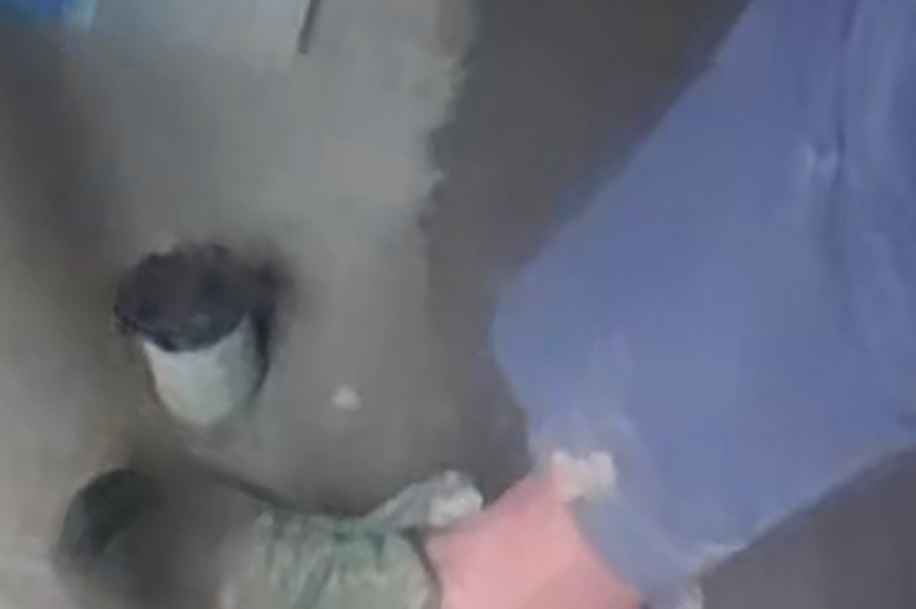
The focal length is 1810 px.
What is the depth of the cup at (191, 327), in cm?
88.7
